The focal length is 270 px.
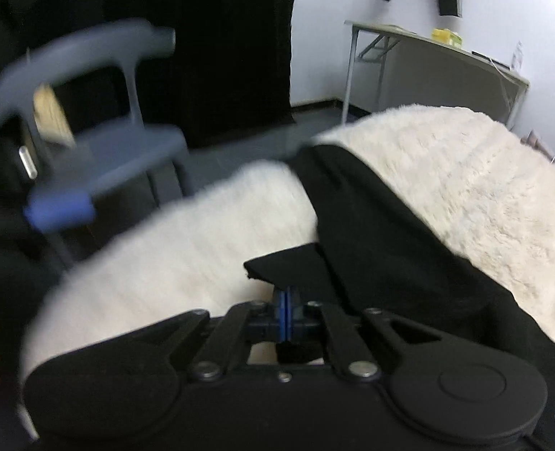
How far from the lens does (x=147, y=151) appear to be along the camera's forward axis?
48.0 centimetres

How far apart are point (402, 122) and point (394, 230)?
11.44 inches

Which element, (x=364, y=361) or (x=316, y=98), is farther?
(x=316, y=98)

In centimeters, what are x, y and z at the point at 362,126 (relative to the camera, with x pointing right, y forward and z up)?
(13.9, 40.1, 16.3)

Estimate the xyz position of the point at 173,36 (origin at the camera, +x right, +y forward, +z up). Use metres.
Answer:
(-0.262, 0.500, 0.468)

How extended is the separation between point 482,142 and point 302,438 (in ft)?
2.07

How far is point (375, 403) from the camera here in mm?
44

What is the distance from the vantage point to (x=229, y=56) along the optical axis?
1.21 meters

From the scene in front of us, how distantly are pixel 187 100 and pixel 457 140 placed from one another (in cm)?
125.5

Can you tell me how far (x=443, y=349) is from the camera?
0.184 feet

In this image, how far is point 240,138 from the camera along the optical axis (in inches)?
61.66

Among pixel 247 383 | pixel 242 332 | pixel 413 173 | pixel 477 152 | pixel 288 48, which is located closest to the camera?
pixel 247 383

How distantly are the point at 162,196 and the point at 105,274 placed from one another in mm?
970

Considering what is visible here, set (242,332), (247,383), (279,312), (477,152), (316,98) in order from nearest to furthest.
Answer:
(247,383)
(242,332)
(279,312)
(477,152)
(316,98)

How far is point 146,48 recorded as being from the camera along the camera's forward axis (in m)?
0.55

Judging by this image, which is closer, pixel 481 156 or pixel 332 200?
pixel 332 200

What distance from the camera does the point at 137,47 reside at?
544mm

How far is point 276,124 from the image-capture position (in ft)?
5.56

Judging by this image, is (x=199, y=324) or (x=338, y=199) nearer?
(x=199, y=324)

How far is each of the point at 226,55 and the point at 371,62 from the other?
908mm

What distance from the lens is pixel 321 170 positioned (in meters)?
0.30

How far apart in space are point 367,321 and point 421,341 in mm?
20

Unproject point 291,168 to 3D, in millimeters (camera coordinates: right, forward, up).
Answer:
(16, 310, 68)
